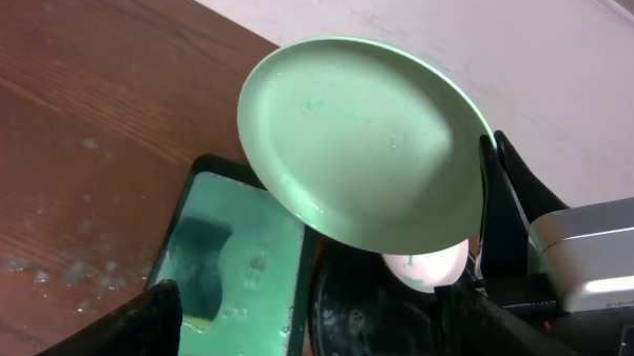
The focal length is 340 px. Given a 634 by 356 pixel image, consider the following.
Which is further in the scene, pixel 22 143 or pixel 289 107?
pixel 22 143

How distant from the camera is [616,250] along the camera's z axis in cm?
8.1

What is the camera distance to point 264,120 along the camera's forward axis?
25.7cm

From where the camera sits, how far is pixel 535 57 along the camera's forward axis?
1.969 ft

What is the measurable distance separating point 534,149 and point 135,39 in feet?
2.67

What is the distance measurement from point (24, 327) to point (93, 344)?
0.38 metres

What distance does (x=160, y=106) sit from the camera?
1.679ft

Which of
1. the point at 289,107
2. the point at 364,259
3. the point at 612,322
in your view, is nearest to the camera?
the point at 612,322

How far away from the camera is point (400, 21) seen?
0.60 meters

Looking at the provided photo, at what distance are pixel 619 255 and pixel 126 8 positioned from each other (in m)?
0.70

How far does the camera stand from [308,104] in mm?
236

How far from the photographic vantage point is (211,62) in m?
0.60

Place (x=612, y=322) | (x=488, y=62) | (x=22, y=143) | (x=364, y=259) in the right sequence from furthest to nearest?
1. (x=488, y=62)
2. (x=364, y=259)
3. (x=22, y=143)
4. (x=612, y=322)

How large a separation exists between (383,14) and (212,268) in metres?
0.50

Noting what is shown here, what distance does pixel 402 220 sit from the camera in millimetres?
265

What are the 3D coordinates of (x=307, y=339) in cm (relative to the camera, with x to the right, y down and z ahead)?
(-1.2, 20.7, 43.5)

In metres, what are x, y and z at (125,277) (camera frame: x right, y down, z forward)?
(-0.219, 0.114, 0.386)

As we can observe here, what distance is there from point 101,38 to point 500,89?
2.311ft

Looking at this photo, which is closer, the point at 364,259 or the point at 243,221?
the point at 243,221

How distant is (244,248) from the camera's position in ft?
1.49

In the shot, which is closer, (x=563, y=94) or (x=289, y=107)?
(x=289, y=107)

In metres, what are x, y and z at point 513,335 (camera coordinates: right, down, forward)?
(0.038, 0.030, 0.065)

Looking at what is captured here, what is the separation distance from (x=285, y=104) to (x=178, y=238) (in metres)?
0.27
